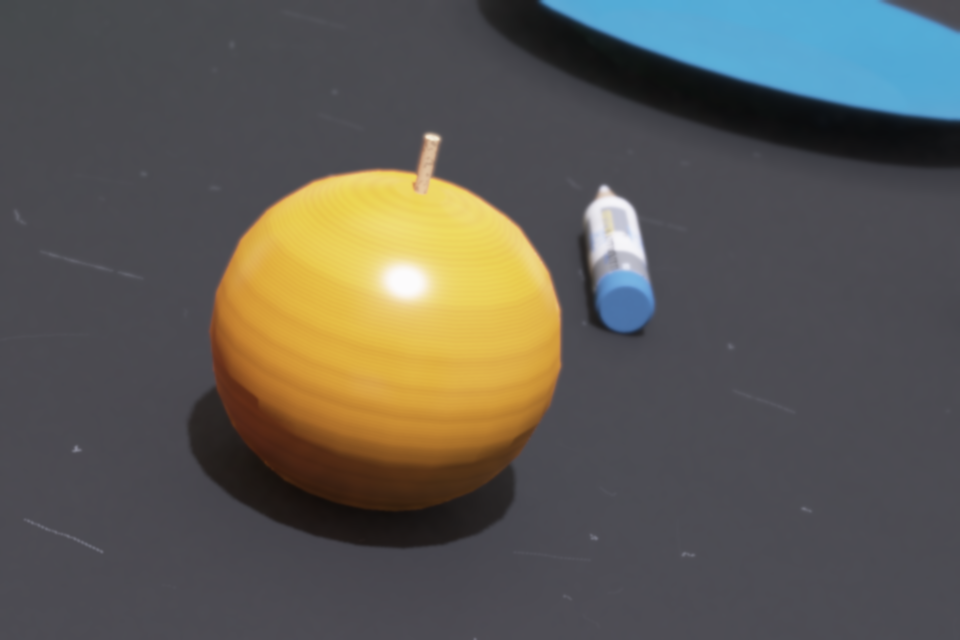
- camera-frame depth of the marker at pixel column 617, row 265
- 42 centimetres.
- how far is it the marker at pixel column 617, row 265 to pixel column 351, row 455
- 15 centimetres.
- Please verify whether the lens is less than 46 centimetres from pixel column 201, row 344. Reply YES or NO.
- YES.
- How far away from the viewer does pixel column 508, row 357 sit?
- 29 centimetres.
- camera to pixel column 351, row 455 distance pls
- 29 centimetres.
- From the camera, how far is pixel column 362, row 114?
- 53 centimetres.
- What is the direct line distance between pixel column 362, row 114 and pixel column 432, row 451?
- 25 centimetres.
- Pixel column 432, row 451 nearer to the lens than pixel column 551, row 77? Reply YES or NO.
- YES.
